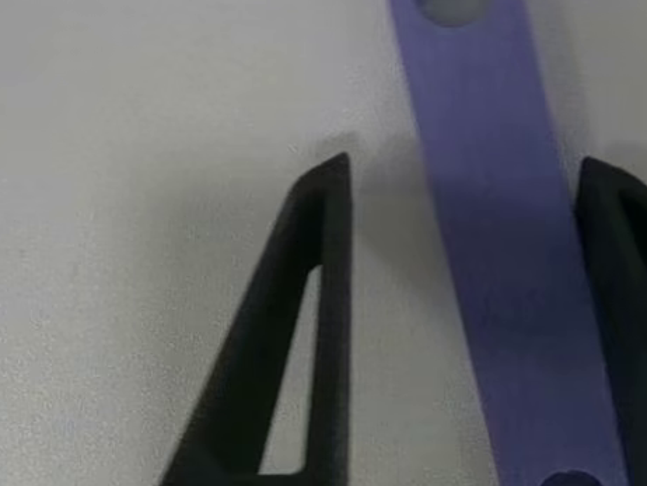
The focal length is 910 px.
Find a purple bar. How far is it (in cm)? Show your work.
Pixel: (500, 191)
Opposite edges: (448, 260), (576, 230)
Size in the image = sqrt((576 - 448)**2 + (260 - 230)**2) = 131 px
Actual size ~ 1.7 cm
Distance = focal length * actual size / size in the image = 910 * 1.7 / 131 = 11.8 cm
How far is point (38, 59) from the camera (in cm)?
13.5
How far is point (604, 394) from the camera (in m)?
0.118
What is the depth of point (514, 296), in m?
0.120
